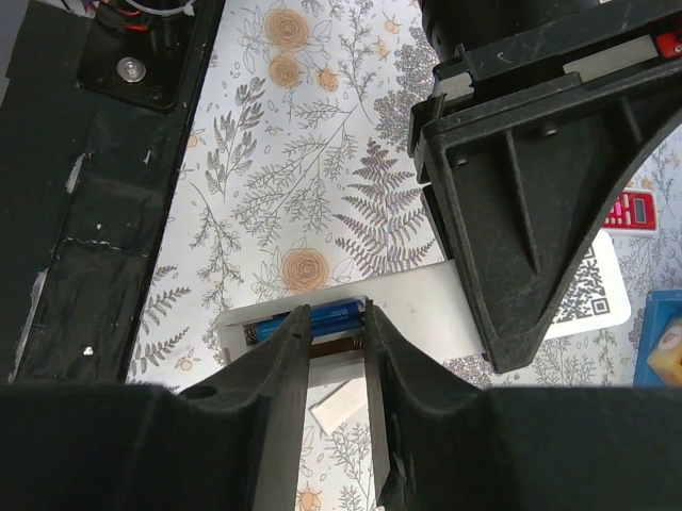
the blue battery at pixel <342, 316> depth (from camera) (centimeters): 15.0
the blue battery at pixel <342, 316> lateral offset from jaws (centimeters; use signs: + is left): -0.2
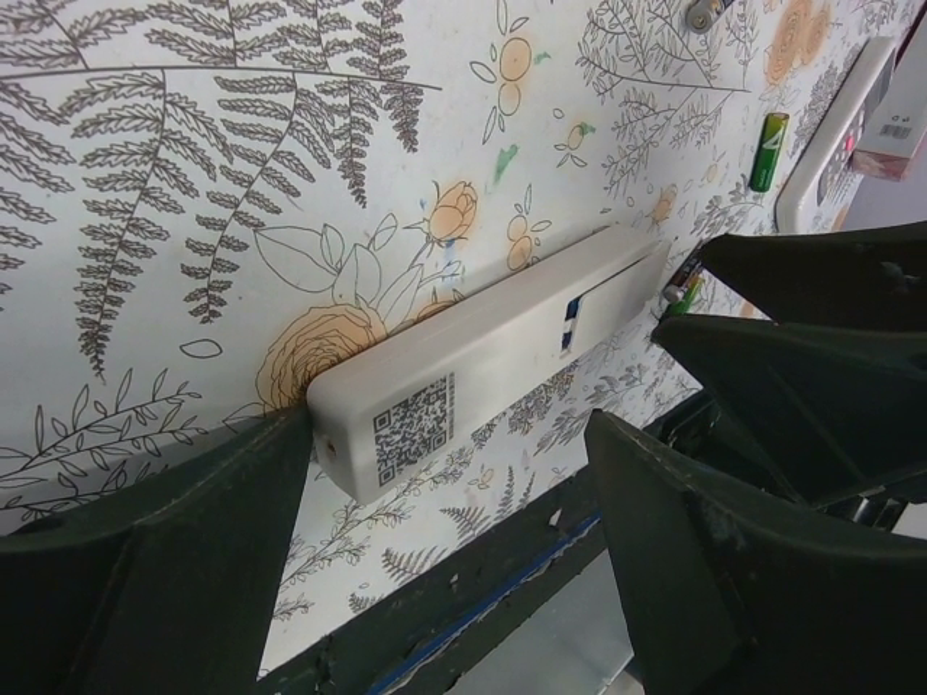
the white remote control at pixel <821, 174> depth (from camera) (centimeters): 37.7
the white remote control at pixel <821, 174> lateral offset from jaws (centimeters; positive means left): -24.8
